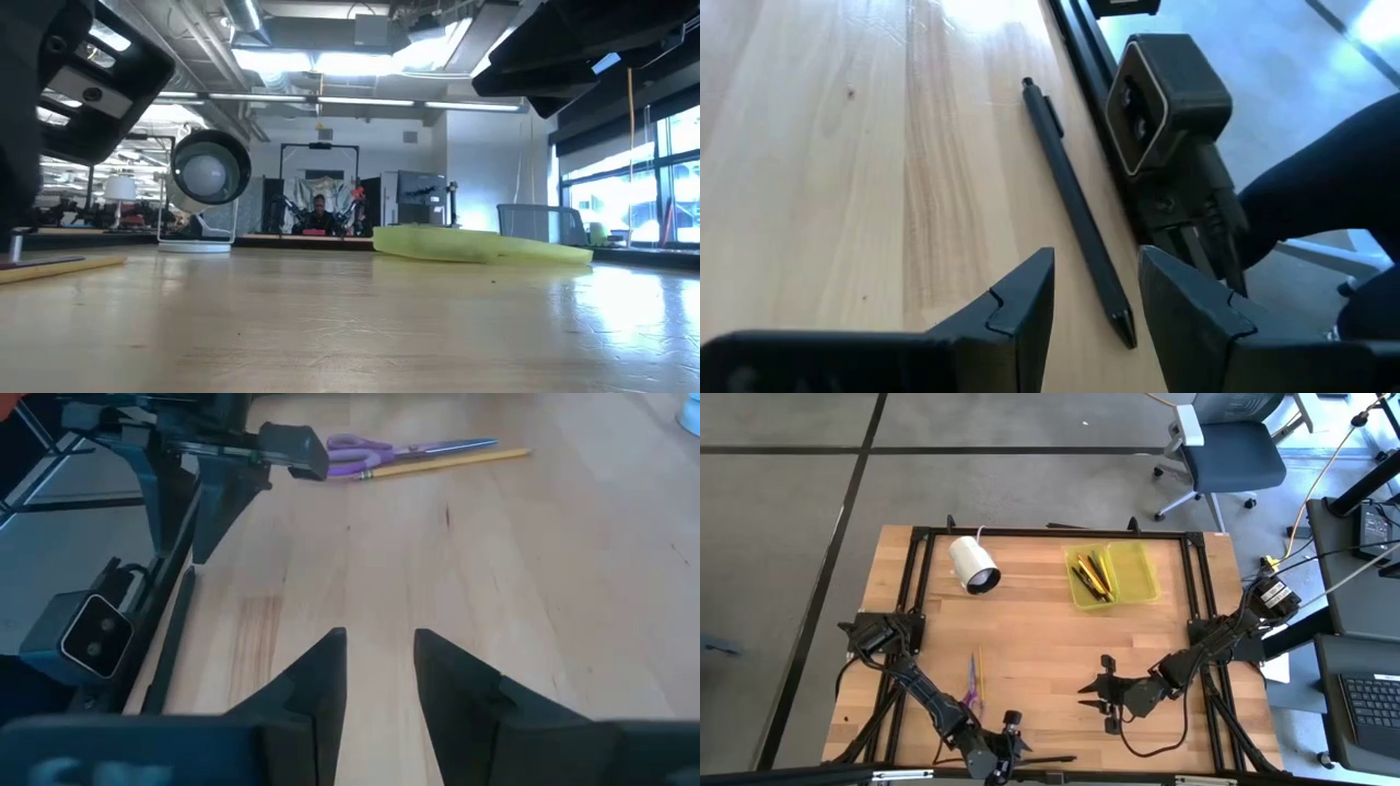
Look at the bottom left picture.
Prompt: What's the remaining forward stroke to the pencil at <463, 460>? Tell me briefly.
Response: Looks like 282 mm.

Prompt: State the lateral offset of the pencil at <463, 460> with respect to the gripper tips. Tell me briefly.
Response: 105 mm right to line up with the pencil at <463, 460>.

